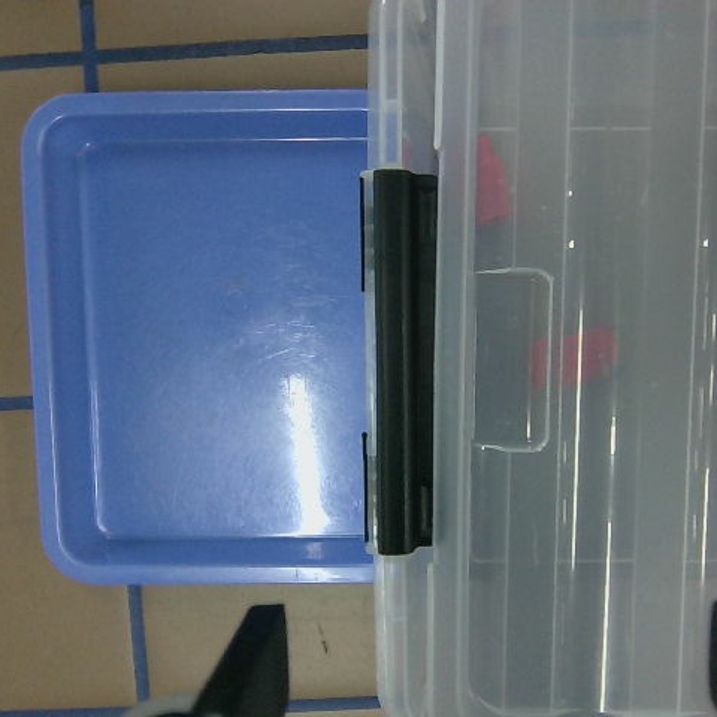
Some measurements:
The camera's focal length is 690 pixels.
The lateral correction needed for the black plastic latch bar at [404, 194] is to the left.
The lateral correction needed for the shallow blue plastic tray at [197, 342] is to the left.
To aim directly at the black plastic latch bar at [404, 194], the end effector must shift, in its own camera frame, up.
By my estimate, the shallow blue plastic tray at [197, 342] is 0.490 m from the camera.
The approach depth from the fingertips to the black plastic latch bar at [404, 194] is about 0.166 m.
